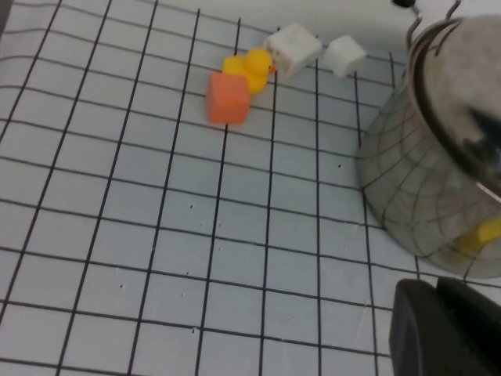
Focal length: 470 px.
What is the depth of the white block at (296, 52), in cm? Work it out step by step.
Real size ≈ 4.9 cm
Edge pixels: (282, 29), (305, 67)
Apparent size = √((305 − 282)² + (67 − 29)²) = 44 px
Distance = focal length × real size / apparent size = 470 × 4.9 / 44 = 52.3 cm
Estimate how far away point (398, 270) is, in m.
0.436
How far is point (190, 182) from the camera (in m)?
0.436
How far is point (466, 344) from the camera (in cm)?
8.2
